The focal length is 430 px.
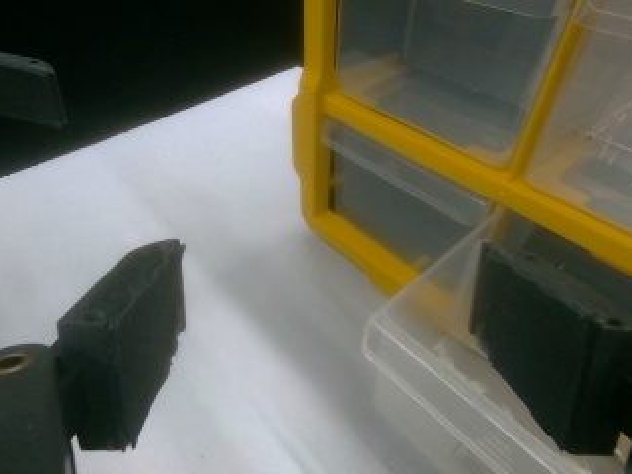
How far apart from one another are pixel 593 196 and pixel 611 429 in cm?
13.5

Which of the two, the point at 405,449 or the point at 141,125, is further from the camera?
the point at 141,125

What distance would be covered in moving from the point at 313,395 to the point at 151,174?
0.865 feet

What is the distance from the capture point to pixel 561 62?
0.166m

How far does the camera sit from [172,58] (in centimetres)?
45.8

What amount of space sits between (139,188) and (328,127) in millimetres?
207

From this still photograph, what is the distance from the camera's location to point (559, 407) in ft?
0.242

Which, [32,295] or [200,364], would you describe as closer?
[200,364]

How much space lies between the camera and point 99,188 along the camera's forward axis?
38.4 cm

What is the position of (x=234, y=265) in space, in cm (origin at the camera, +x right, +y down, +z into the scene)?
(-6.2, 2.2, 32.1)

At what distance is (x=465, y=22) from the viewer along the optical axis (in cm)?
18.9

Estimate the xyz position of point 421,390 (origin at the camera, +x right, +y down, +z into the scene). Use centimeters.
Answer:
(3.7, 5.4, 15.4)

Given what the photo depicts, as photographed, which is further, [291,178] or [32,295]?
[291,178]

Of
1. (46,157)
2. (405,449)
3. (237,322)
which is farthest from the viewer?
(46,157)

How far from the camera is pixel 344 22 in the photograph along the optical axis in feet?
0.769

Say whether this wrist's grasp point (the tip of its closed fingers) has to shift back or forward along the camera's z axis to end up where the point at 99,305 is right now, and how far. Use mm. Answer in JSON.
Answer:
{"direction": "back", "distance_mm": 58}

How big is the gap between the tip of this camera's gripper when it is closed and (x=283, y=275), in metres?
0.205

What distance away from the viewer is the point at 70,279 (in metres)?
0.309

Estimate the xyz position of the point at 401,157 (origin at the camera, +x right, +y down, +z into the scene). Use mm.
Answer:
(47, -44, 241)

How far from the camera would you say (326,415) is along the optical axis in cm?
24.2

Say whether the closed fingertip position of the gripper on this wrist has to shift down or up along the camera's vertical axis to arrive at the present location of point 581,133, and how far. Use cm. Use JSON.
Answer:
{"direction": "up", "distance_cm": 4.7}

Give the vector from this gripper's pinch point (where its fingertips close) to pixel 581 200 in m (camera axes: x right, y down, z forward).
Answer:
(0.108, -0.022, 0.071)

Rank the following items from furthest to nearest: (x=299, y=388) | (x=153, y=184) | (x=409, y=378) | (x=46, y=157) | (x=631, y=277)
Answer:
(x=46, y=157), (x=153, y=184), (x=299, y=388), (x=631, y=277), (x=409, y=378)

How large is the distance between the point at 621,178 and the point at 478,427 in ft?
0.360

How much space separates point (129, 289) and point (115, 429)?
19 millimetres

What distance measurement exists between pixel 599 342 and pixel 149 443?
231mm

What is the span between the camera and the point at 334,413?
243 mm
